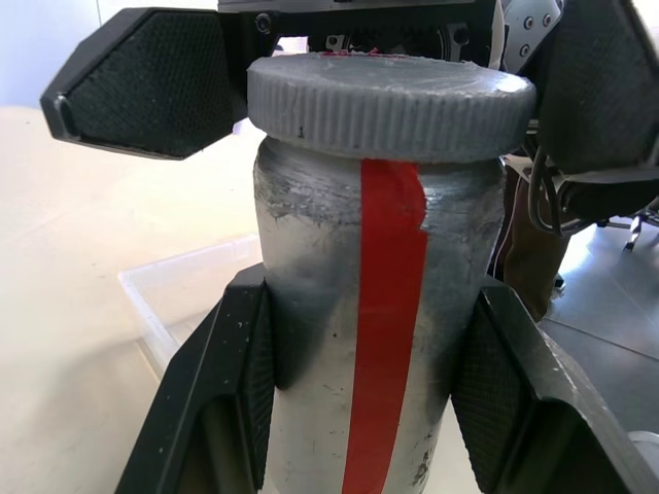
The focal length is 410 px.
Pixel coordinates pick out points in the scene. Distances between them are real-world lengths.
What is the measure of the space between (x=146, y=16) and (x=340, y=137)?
0.038 metres

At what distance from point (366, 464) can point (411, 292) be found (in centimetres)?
4.2

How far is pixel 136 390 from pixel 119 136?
187 mm

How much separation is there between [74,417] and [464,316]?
20.5 cm

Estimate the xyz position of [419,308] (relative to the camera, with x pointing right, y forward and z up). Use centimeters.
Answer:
(1.4, 6.5, -1.0)

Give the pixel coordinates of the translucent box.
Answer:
(175, 292)

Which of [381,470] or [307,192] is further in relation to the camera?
[381,470]

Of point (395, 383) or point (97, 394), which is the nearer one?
point (395, 383)

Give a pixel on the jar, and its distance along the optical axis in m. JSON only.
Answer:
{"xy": [380, 340], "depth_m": 0.068}

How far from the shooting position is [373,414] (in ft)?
0.249

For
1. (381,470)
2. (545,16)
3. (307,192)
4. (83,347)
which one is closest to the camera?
(307,192)

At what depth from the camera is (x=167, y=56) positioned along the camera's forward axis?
0.068m

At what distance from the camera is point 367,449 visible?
0.081 meters

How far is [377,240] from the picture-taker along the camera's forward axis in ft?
0.198

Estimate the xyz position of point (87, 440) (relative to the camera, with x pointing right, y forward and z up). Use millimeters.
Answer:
(-111, 184, -89)

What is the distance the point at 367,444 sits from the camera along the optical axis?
80mm

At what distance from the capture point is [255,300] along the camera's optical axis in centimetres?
7.4

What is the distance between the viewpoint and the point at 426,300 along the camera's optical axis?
65mm

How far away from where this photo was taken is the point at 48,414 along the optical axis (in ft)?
0.638
